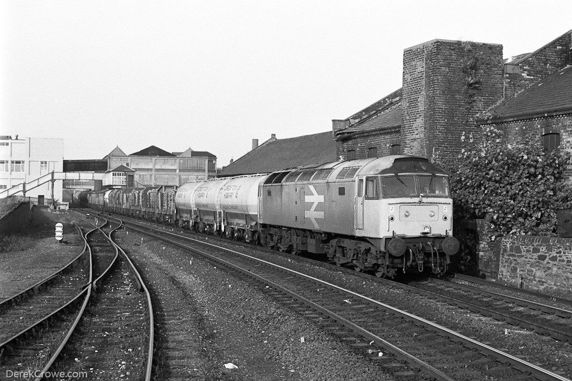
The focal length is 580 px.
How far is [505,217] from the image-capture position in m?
16.9

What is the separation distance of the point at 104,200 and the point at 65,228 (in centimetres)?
3407

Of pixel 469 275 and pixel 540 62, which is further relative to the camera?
pixel 540 62

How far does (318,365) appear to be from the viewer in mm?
8258

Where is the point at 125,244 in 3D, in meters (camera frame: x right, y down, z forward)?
(-7.96, 2.66, 28.91)

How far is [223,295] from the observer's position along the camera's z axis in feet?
46.5

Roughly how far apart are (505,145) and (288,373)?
1240cm

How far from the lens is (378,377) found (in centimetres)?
750

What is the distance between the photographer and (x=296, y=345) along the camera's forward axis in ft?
30.7

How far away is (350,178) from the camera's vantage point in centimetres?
1625

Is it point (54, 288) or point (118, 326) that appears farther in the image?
point (54, 288)

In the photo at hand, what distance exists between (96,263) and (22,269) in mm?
2567

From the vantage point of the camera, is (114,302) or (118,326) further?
(114,302)

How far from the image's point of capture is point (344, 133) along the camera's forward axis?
2806 centimetres

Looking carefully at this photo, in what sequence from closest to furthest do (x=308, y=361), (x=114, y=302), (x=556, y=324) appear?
(x=308, y=361) < (x=556, y=324) < (x=114, y=302)

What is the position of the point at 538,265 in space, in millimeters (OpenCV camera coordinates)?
(6341, 1892, 14633)

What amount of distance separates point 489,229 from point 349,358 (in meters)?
10.4

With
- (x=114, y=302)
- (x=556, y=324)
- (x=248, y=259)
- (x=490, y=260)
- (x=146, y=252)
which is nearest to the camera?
(x=556, y=324)

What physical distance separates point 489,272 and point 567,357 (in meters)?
9.47

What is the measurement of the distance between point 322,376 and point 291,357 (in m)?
1.06

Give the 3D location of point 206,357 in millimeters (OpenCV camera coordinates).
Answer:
(-1212, 2561, 8945)

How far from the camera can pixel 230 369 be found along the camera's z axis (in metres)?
8.40

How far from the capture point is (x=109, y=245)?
27.6 m
